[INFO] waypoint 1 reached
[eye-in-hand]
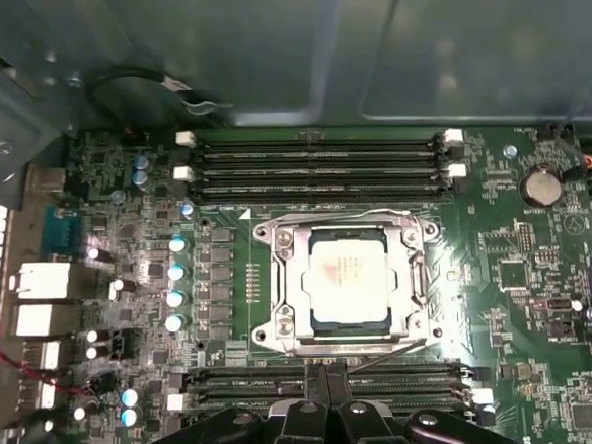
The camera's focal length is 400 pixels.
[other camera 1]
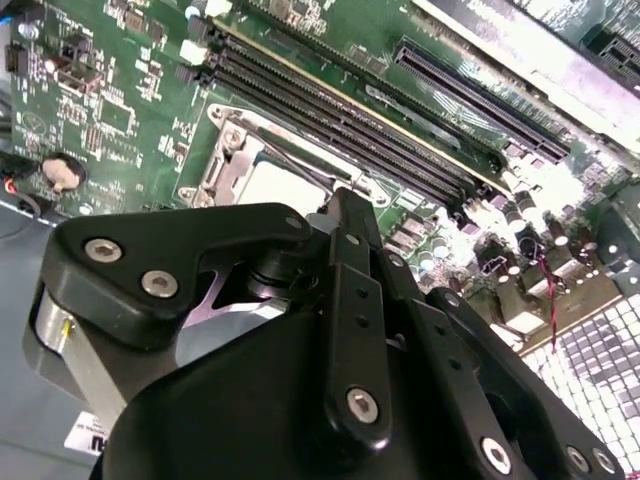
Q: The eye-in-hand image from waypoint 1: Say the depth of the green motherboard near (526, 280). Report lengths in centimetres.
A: It's about 22.2 centimetres away.
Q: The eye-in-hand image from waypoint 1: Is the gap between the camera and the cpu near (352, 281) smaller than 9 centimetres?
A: No.
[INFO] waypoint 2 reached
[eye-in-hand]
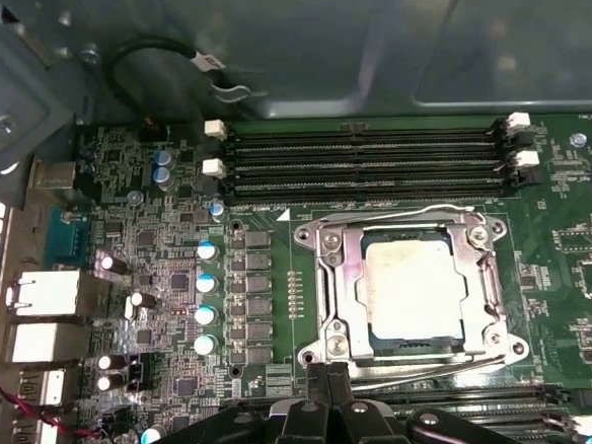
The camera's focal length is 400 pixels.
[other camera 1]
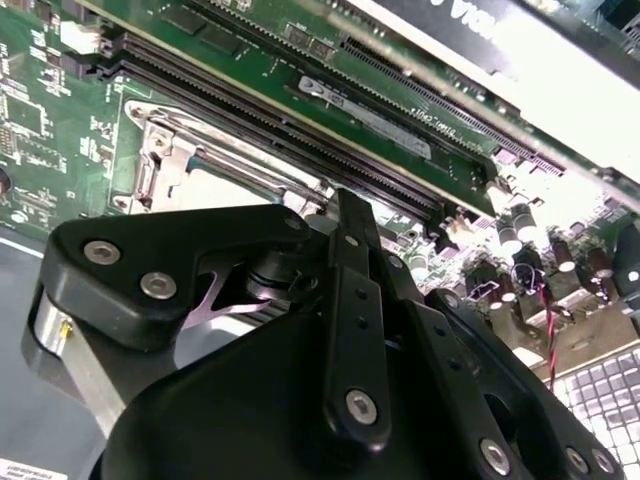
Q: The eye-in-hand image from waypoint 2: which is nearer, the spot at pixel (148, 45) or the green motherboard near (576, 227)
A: Looks like the spot at pixel (148, 45).
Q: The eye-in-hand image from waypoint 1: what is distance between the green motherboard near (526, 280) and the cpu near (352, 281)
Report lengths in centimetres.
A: It comes to 10.0 centimetres.
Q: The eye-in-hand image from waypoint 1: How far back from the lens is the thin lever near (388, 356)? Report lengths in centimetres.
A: It's roughly 21.2 centimetres from the lens.
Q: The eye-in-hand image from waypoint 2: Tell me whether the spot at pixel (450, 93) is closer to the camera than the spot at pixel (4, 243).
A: No.
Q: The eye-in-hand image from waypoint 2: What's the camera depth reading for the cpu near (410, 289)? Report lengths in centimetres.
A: 18.0 centimetres.
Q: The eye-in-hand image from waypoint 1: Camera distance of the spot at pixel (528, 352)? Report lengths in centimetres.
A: The camera is 21.4 centimetres from the spot at pixel (528, 352).
